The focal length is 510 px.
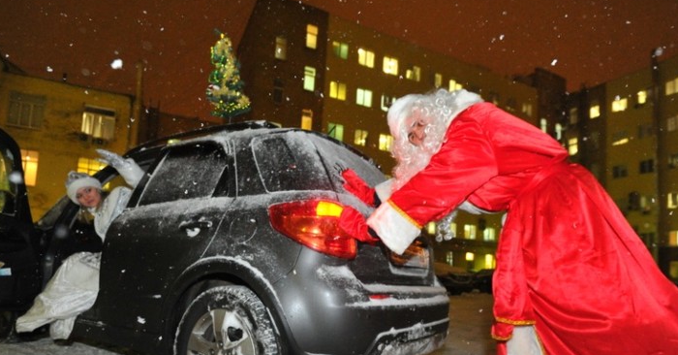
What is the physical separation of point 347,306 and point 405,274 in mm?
692

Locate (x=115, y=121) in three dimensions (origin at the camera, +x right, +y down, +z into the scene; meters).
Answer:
(-12.32, -3.07, 28.18)

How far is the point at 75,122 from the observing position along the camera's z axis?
89.5ft

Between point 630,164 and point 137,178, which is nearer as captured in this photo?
point 137,178

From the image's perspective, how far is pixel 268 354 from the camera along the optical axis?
8.88 feet

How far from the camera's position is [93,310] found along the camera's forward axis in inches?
150

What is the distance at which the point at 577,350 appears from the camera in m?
1.95

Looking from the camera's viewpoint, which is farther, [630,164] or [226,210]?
[630,164]

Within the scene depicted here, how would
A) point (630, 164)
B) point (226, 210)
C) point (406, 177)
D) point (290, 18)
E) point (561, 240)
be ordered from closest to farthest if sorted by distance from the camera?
point (561, 240), point (406, 177), point (226, 210), point (290, 18), point (630, 164)

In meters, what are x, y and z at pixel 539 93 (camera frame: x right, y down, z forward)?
(19.28, -8.08, 49.54)

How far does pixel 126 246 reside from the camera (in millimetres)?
3647

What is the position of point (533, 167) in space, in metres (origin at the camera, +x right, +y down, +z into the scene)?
(0.83, -0.04, 2.19)

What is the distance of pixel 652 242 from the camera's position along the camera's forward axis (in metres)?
39.0

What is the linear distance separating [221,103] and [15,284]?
651 centimetres

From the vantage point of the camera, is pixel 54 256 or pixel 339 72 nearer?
pixel 54 256

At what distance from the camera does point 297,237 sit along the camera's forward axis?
9.05 feet

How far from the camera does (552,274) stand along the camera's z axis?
198 cm

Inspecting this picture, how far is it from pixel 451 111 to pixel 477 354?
369cm

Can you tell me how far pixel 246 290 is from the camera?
9.58 ft

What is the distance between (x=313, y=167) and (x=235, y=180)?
0.55m

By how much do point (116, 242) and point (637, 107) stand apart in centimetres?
4820

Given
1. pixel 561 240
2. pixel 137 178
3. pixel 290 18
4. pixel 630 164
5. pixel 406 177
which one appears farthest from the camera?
pixel 630 164

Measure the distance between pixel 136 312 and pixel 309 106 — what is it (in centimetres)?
3164
